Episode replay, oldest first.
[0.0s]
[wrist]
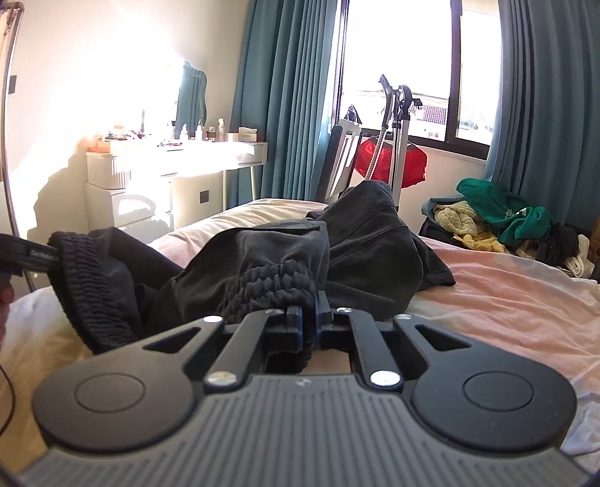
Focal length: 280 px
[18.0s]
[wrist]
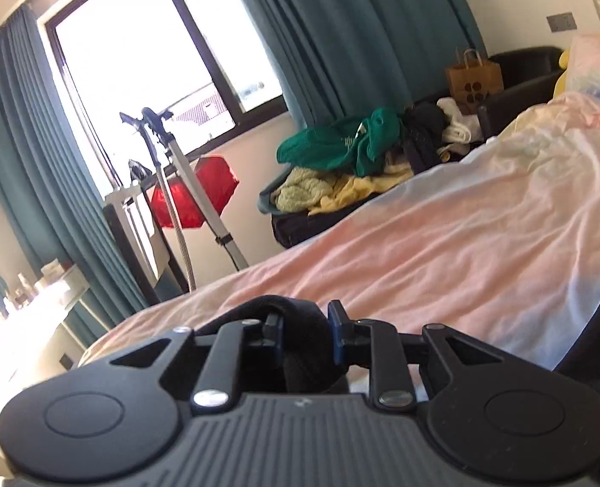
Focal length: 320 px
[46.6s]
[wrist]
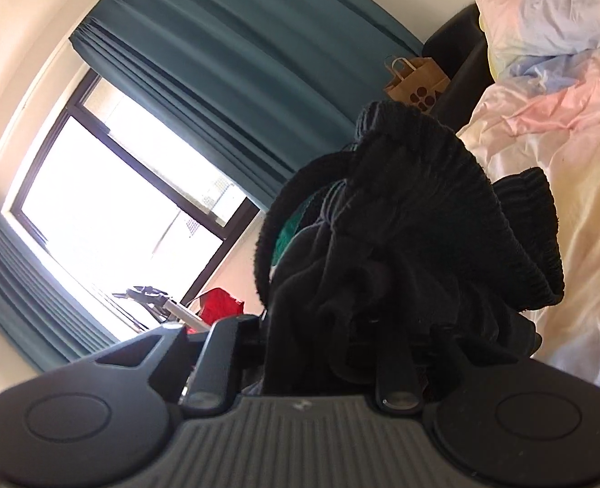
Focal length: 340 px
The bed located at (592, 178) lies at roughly 30.6 cm from the camera.
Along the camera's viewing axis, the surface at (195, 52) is 154.1 cm out.
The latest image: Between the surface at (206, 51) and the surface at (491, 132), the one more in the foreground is the surface at (491, 132).
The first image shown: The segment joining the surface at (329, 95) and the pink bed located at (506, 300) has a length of 172.7 cm.
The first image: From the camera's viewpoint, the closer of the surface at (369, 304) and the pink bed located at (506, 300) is the surface at (369, 304).
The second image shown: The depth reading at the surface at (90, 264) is 159.4 cm.
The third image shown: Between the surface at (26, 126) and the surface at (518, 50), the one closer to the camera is the surface at (518, 50).
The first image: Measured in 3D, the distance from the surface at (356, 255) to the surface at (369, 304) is 7.9 cm.
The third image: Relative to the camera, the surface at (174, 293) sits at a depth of 204.3 cm.
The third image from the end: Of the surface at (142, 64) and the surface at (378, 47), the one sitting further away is the surface at (378, 47).
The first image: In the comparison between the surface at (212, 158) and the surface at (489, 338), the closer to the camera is the surface at (489, 338).
